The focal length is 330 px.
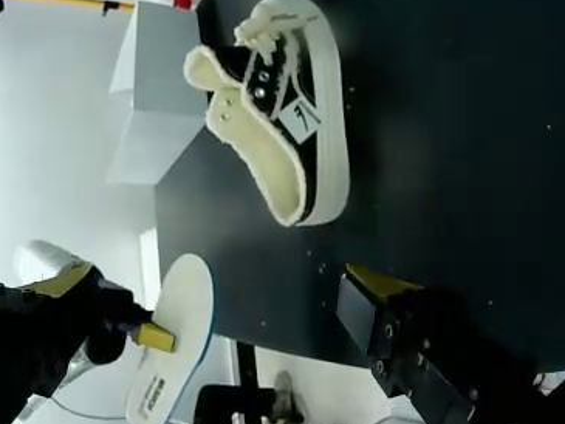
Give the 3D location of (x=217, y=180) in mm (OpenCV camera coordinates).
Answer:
(-108, -52, 535)

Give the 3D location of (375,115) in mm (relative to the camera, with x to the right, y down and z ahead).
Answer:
(85, -82, 275)

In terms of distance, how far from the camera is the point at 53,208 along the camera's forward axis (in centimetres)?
138.0

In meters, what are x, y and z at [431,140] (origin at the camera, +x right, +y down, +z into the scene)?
(0.118, -0.051, 0.233)

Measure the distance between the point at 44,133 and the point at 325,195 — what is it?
1.734 meters

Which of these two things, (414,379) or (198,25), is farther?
(198,25)

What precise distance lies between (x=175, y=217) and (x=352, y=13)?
1.911ft

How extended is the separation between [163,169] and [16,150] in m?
1.233

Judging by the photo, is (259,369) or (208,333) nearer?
(208,333)

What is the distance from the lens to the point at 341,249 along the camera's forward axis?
317mm

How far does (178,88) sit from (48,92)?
4.834 feet

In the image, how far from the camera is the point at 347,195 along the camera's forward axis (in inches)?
12.03

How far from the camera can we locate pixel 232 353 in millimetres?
1780

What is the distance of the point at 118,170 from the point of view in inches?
27.33

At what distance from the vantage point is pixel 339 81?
0.301 m

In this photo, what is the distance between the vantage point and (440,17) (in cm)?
20.5

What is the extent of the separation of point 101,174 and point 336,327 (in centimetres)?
163.4

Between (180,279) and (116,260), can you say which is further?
(116,260)

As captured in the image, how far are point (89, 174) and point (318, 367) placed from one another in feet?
4.933

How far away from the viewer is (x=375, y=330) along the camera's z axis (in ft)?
0.283

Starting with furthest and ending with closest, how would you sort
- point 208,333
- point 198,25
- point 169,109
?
point 198,25 > point 169,109 > point 208,333

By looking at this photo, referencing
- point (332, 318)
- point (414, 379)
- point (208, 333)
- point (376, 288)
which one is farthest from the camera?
point (332, 318)

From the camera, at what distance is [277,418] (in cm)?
150.1
